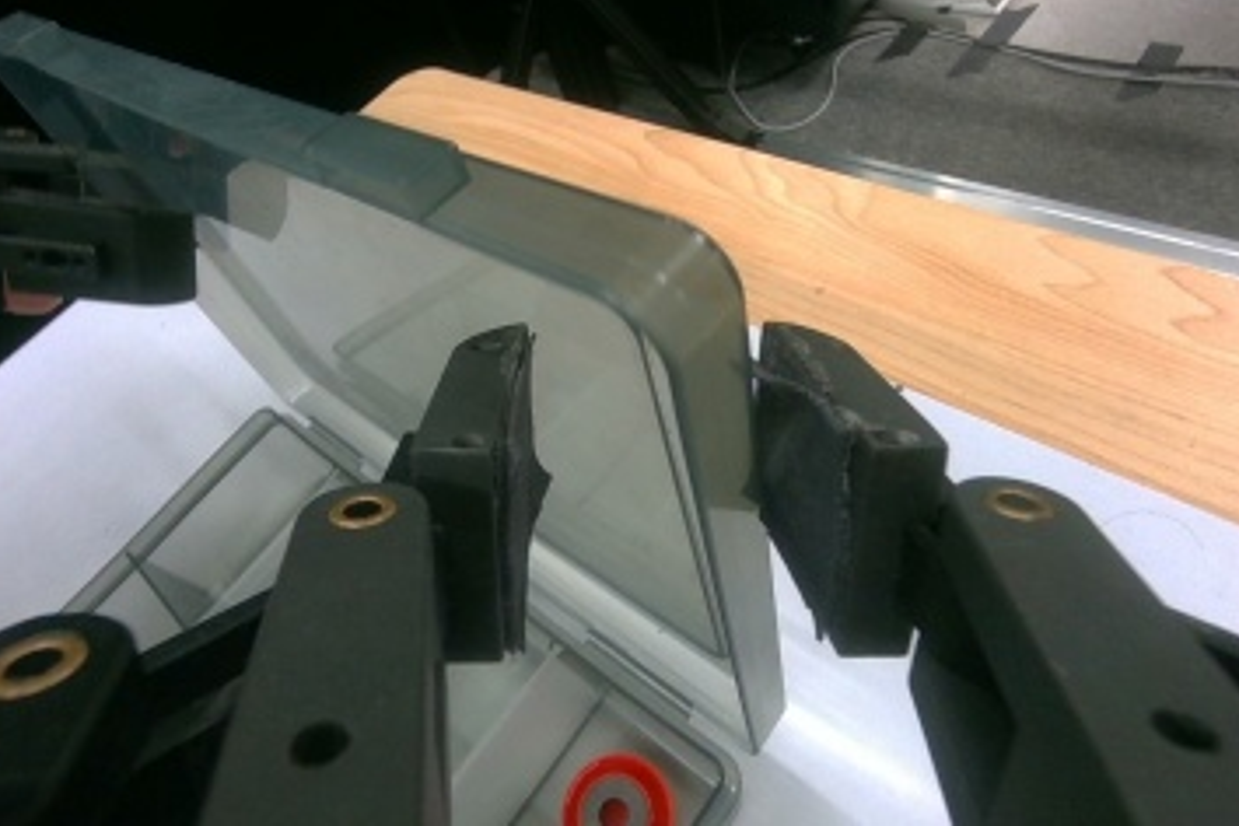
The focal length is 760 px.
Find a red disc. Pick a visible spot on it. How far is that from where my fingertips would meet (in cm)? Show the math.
Where the fingertips would meet: pixel (650, 450), depth ≈ 11.2 cm
Red disc: pixel (610, 782), depth ≈ 19.5 cm
Forward = object depth - fingertip depth = 19.5 - 11.2 = 8.3 cm
Right of the fingertips ≈ -0.4 cm
Down from the fingertips ≈ 9.0 cm
Total distance = √(forward² + right² + down²) = √(8.3² + (-0.4)² + 9.0²) = 12.2 cm
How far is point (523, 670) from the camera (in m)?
0.229
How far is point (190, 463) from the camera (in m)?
0.323
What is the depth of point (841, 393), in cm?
8.4
